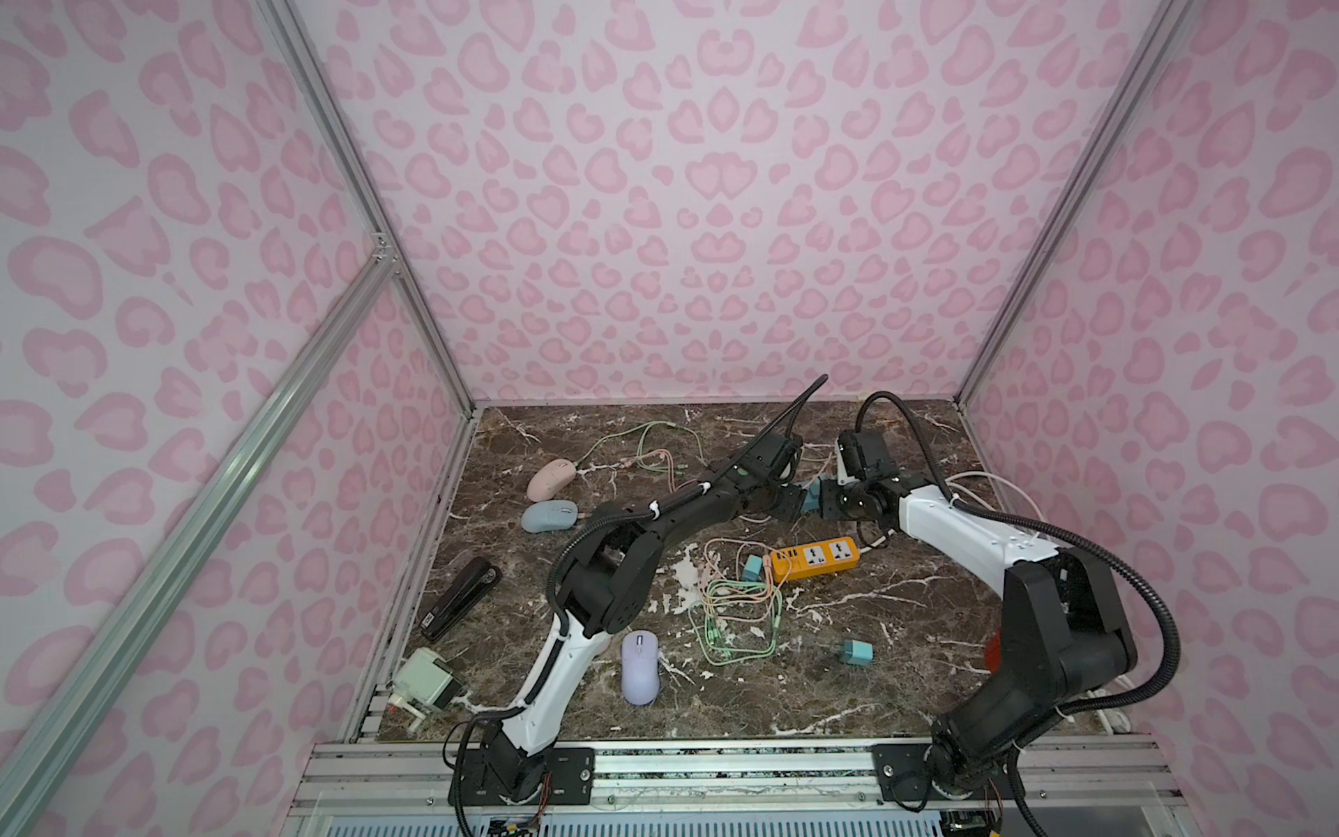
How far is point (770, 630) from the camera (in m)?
0.884
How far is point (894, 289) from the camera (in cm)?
106.0
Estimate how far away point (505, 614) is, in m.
0.915
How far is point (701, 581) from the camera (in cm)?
93.8
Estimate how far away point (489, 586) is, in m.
0.942
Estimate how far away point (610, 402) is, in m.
1.262
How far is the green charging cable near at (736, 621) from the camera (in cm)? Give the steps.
Endpoints: (689, 621), (782, 621)
True size ≈ 15.9 cm
Size in the image = 782 − 689 = 93 px
Focal length ≈ 520 px
Distance from the camera = focal length × true size ÷ size in the image = 520 × 15.9 ÷ 93 = 88.9 cm
